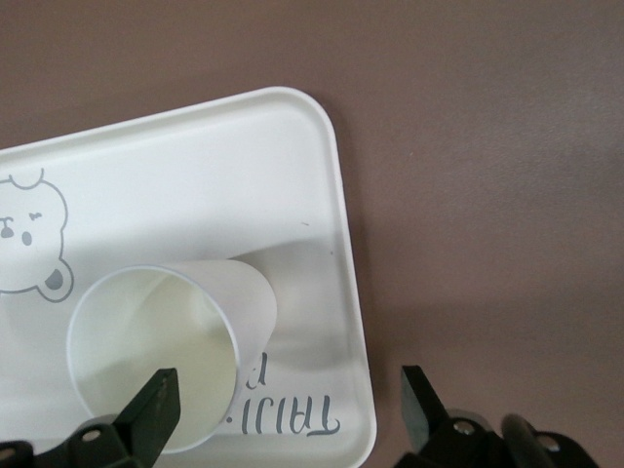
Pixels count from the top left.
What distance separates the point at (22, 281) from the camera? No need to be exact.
0.26 meters.
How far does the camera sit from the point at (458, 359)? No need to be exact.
0.21 meters.
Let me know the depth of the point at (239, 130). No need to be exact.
0.22 meters.
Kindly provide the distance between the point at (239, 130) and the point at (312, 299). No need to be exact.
0.11 meters.
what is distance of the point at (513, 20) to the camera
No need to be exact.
0.19 meters.
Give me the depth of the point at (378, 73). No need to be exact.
0.20 meters.
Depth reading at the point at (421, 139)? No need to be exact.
0.20 meters.
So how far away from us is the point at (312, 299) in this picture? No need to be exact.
0.22 meters.
